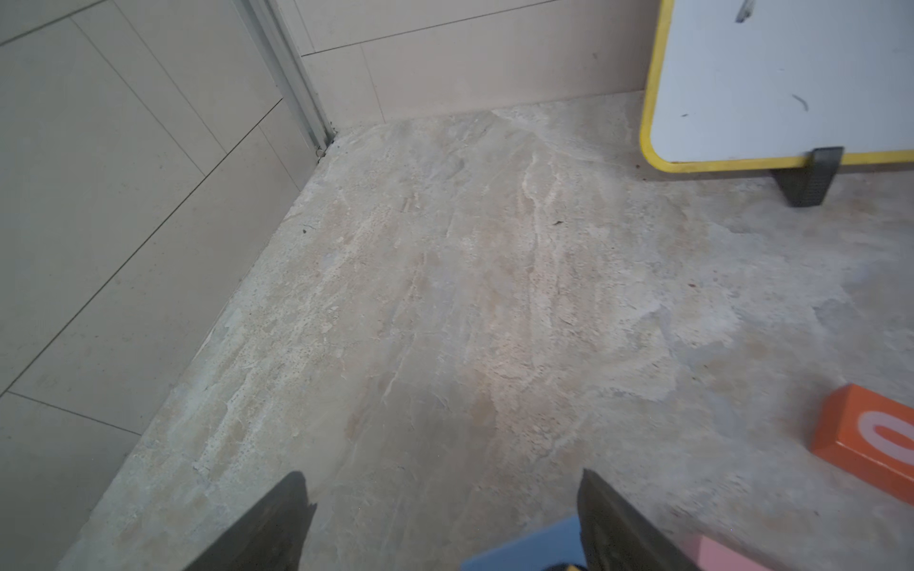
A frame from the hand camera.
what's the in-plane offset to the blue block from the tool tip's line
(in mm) 35 millimetres to the right and 32 millimetres down.
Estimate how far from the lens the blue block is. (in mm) It's about 109 millimetres away.
